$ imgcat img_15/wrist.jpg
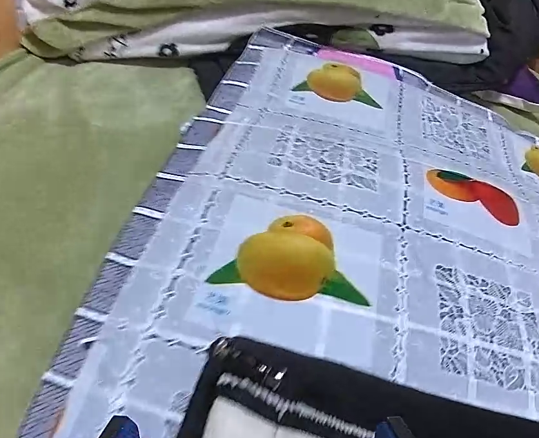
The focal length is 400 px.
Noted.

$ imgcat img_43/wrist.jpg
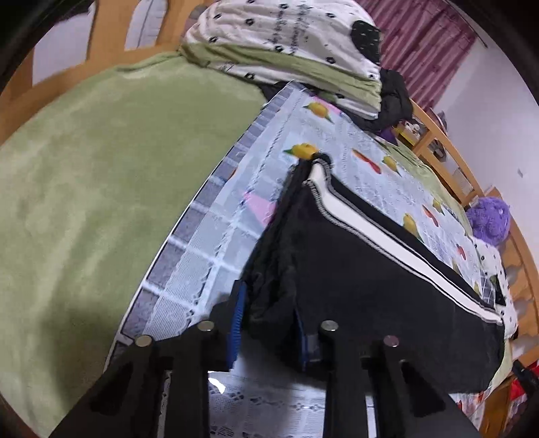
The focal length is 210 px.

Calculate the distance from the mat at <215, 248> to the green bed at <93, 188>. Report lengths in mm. 124
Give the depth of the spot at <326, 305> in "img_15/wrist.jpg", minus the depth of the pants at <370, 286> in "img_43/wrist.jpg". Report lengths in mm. 27
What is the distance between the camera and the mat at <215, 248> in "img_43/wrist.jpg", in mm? 150
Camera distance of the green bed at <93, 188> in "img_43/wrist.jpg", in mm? 130
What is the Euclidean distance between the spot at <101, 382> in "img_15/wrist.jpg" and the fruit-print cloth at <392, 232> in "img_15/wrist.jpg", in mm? 192
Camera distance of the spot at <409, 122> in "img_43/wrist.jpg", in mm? 1393
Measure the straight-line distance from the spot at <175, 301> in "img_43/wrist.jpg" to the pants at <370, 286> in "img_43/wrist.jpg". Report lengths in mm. 168
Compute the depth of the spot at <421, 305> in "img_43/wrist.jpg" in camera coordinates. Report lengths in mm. 191
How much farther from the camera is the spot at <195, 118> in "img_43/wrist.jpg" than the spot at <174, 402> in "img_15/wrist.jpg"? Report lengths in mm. 95
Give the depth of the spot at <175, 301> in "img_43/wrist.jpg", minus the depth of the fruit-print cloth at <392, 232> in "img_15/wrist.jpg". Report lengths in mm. -132
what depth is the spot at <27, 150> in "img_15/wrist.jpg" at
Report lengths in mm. 308
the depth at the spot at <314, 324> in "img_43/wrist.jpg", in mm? 83
